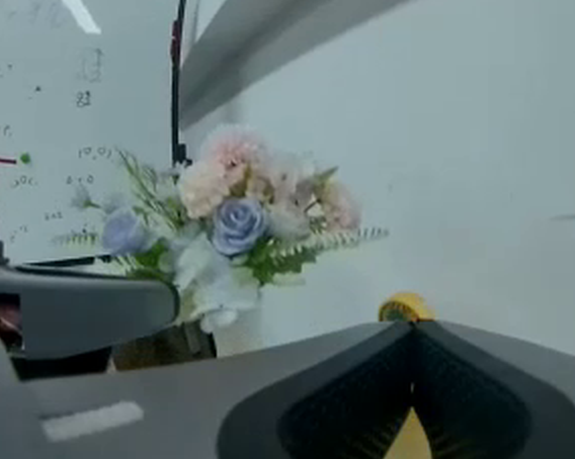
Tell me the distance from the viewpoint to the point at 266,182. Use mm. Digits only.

246

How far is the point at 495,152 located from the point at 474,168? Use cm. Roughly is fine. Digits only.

4

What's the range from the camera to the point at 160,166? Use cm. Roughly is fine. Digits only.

94

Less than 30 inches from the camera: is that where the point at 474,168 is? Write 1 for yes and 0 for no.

1

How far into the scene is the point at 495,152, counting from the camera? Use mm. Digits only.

294

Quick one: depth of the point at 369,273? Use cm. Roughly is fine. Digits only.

56

